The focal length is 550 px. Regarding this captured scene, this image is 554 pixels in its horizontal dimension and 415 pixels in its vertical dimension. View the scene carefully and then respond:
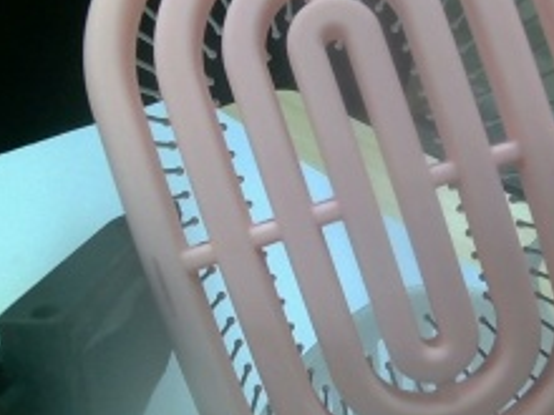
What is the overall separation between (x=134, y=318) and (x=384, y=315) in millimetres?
33

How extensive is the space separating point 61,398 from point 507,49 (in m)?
0.07

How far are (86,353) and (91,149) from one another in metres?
0.37

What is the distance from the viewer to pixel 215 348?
0.08 m

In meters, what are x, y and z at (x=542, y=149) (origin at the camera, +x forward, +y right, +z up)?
(0.068, 0.035, 0.008)

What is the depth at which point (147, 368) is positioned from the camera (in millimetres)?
80

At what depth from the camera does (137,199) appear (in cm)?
7.8

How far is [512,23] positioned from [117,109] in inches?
2.11

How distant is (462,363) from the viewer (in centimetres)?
7.7

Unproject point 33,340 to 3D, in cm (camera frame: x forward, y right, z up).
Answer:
(6.6, -2.7, -1.5)

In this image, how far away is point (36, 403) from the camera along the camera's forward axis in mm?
68

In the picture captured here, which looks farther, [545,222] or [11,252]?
[11,252]

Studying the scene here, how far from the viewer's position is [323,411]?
0.08m

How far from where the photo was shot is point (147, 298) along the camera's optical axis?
8.0 cm

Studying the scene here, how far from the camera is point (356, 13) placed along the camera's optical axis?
6.7 cm

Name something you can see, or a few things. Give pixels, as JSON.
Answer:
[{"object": "pink brush", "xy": [378, 197]}]

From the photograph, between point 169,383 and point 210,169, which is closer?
point 210,169

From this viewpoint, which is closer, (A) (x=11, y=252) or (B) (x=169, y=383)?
(B) (x=169, y=383)
